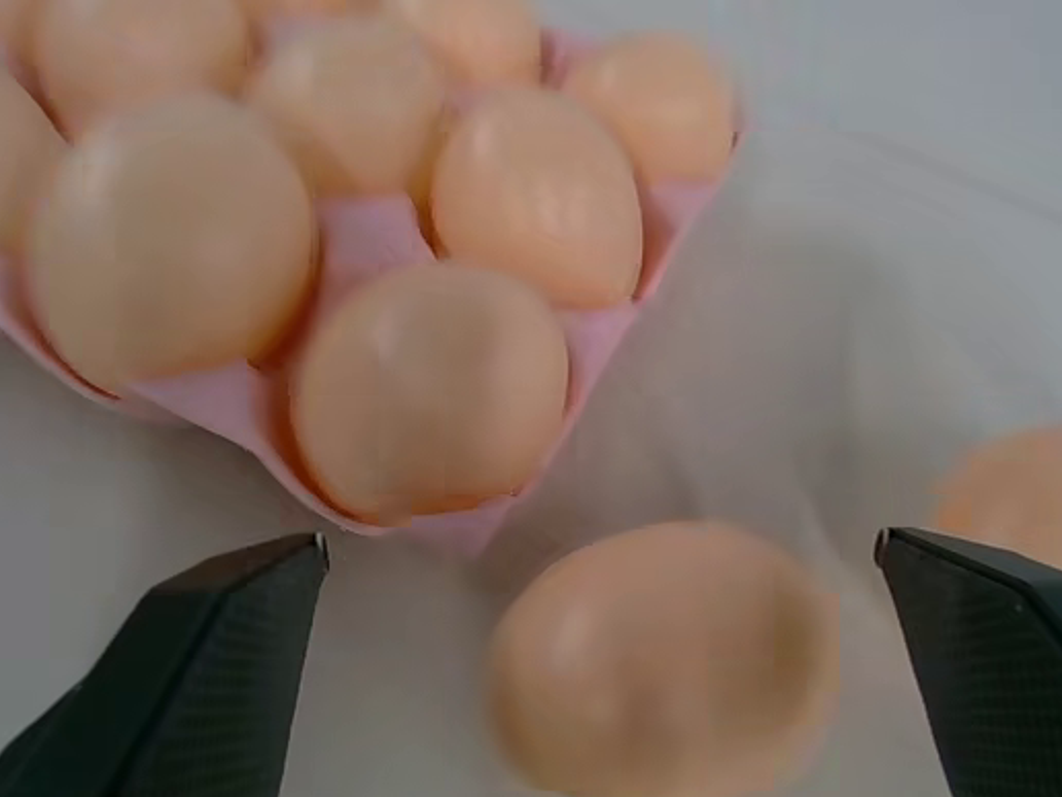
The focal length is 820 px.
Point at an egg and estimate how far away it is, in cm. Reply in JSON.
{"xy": [665, 660], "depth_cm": 9.9}
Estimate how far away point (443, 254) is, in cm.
14.7
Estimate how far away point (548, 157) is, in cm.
14.3
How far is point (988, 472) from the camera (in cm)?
13.0
